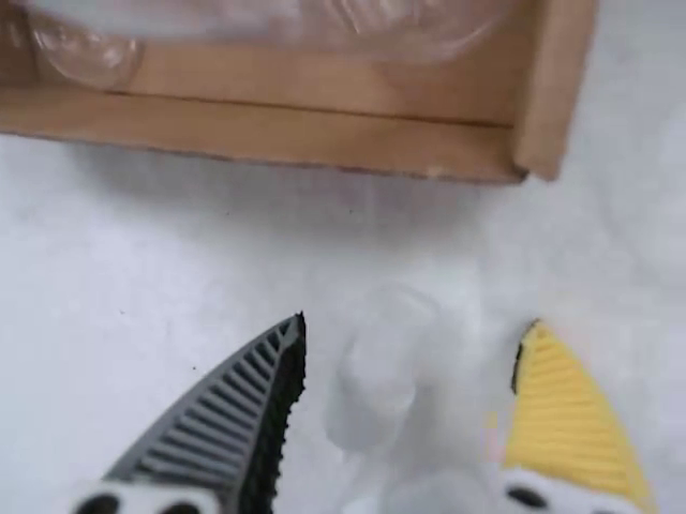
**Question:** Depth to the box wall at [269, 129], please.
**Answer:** 10.8 centimetres

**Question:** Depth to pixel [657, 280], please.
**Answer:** 11.0 centimetres

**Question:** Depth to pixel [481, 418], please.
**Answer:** 13.6 centimetres

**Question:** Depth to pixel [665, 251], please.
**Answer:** 10.8 centimetres

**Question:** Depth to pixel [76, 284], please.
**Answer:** 18.1 centimetres

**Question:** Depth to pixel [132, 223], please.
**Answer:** 16.4 centimetres

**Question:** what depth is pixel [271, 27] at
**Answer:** 12.6 centimetres

